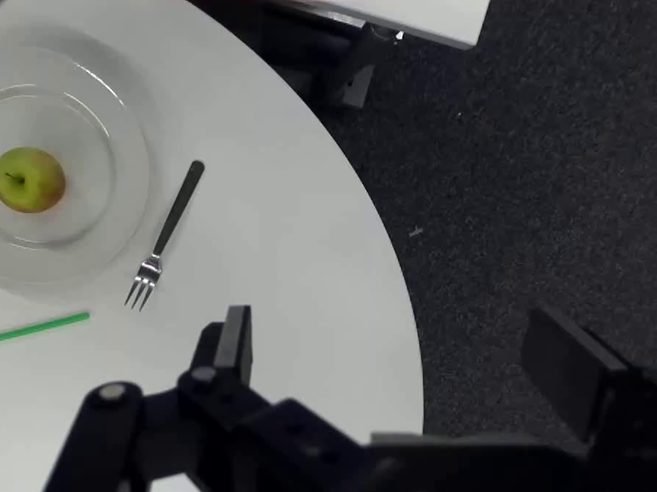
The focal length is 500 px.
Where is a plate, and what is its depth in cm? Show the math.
Pixel: (16, 96)
Edge pixels: (28, 41), (28, 284)
Apparent size = 284 - 41 = 243 px
Real size ≈ 26.7 cm
Depth = focal length · real size / apparent size = 500 · 26.7 / 243 = 54.9 cm
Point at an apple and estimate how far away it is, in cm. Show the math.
Pixel: (28, 180)
Edge pixels: (28, 147), (28, 212)
Apparent size = 212 - 147 = 65 px
Real size ≈ 6.6 cm
Depth = focal length · real size / apparent size = 500 · 6.6 / 65 = 50.8 cm
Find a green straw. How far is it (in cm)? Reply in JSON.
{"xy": [80, 316], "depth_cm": 60.5}
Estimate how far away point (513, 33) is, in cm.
128.8
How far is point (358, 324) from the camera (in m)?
0.62
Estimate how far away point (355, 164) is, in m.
1.32
